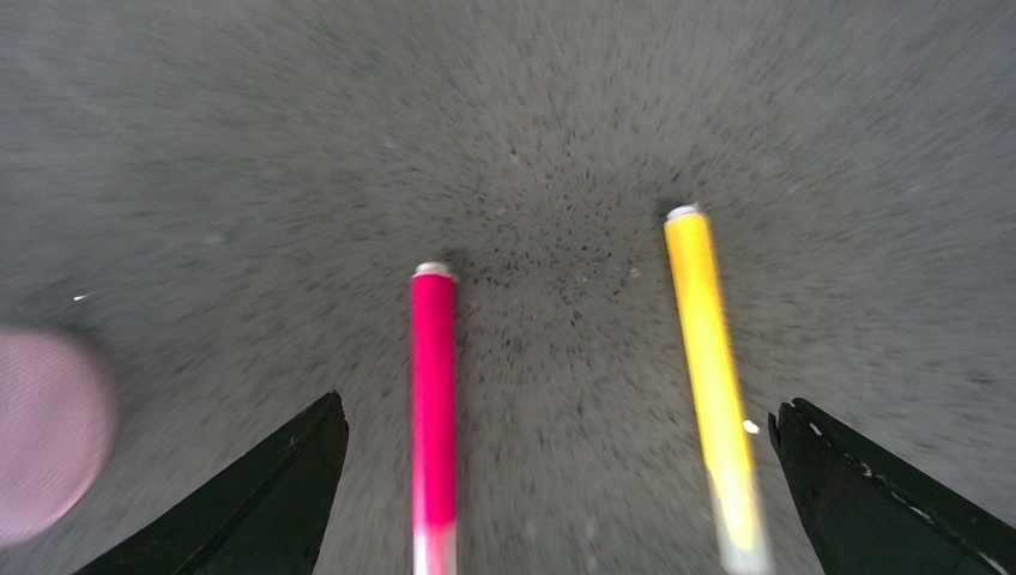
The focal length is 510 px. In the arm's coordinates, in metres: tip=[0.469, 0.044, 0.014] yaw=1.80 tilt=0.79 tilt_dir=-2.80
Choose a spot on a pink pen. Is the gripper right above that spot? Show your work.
Pink pen: at (434, 409)
Going straight down, the gripper lands at: (556, 417)
Offset right in the picture: about -0.045 m
Offset up in the picture: about 0.002 m
Picture right, in the arm's axes = (cos(yaw), sin(yaw)) = (cos(1.80), sin(1.80)) = (-0.227, 0.974)
Picture up, in the arm's axes = (-sin(yaw), cos(yaw)) = (-0.974, -0.227)
Move = offset right * picture right + offset up * picture up = -0.045 * (-0.227, 0.974) + 0.002 * (-0.974, -0.227) = (0.008, -0.044) m
New position = tip + move = (0.469, 0.044) + (0.008, -0.044) = (0.477, 0.000) m
Distance to move = sqrt(0.008^2 + (-0.044)^2) = 0.045 m
Lined up (within 0.02 m)? 0.045 >= 0.02, so no
